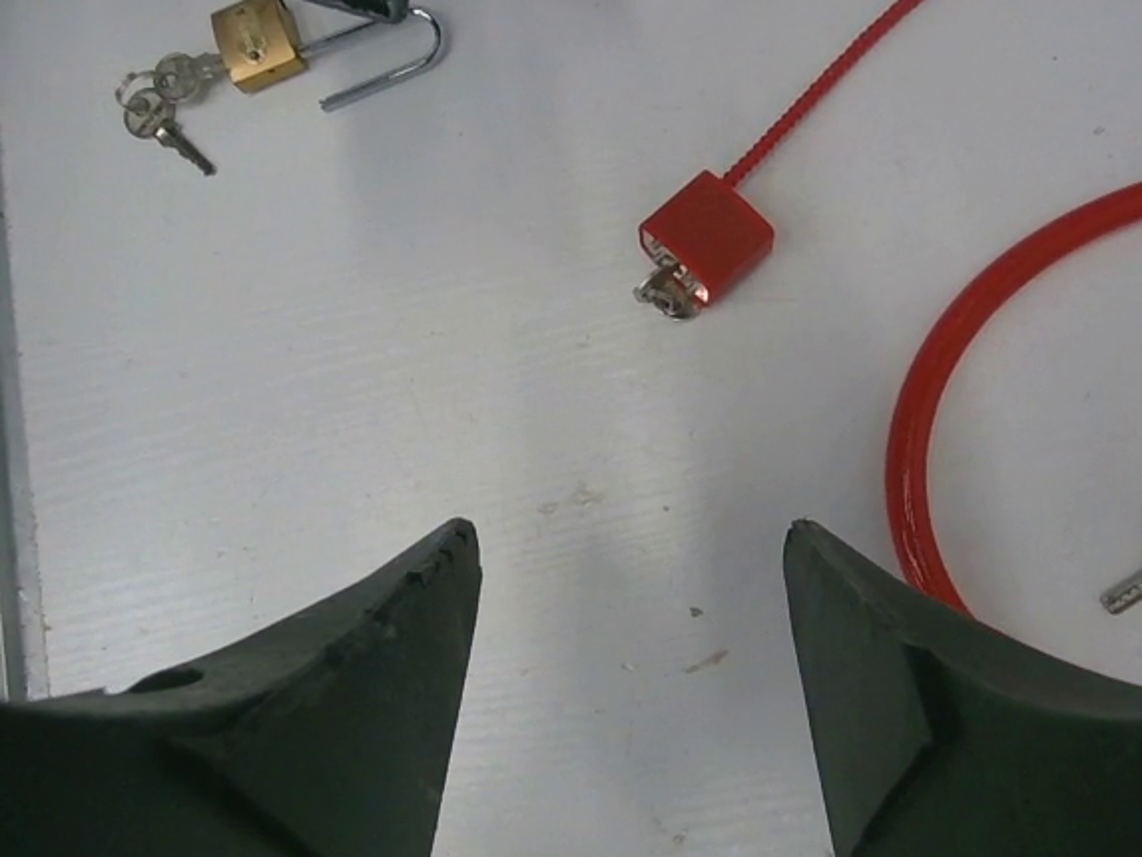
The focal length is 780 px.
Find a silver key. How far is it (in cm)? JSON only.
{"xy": [148, 114], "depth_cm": 28.8}
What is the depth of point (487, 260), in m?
0.274
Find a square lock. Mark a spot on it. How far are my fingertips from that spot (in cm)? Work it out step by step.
Where the fingertips would meet: pixel (633, 536), depth ≈ 14.9 cm
Square lock: pixel (260, 40), depth ≈ 27.9 cm
Ahead = object depth - fingertip depth = 27.9 - 14.9 = 13.0 cm
Right of the fingertips ≈ -13.7 cm
Down from the fingertips ≈ -16.4 cm
Straight-line distance = √(ahead² + right² + down²) = √(13.0² + (-13.7)² + (-16.4)²) = 25.0 cm
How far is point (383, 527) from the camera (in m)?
0.268
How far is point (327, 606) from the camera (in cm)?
9.8
